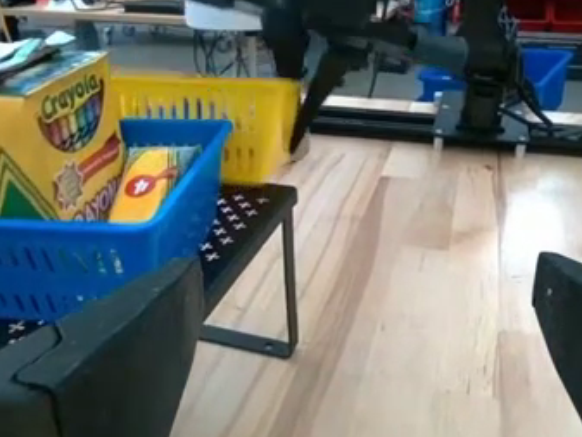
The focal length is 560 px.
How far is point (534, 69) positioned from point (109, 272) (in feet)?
6.839

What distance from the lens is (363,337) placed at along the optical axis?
1.412 feet

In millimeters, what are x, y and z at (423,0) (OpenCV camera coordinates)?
(854, -1395, 3460)

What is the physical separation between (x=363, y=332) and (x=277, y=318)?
2.75 inches

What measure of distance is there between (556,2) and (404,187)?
3.687 meters

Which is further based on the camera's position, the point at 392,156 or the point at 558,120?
the point at 558,120

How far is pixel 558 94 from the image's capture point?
2002 mm

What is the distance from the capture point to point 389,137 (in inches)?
30.71

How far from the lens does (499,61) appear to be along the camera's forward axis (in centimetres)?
66.0

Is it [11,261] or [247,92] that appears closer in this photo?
[11,261]

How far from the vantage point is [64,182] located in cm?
24.7

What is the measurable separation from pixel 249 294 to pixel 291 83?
212 millimetres

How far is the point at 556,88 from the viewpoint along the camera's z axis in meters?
1.958

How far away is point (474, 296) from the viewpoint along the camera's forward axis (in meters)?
0.468

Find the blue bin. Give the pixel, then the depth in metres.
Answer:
(9,223), 0.219 metres

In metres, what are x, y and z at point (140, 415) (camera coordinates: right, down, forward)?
(-0.021, 0.028, 0.082)

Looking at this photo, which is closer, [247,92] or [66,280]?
[66,280]

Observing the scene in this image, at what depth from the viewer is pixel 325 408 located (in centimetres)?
37.3
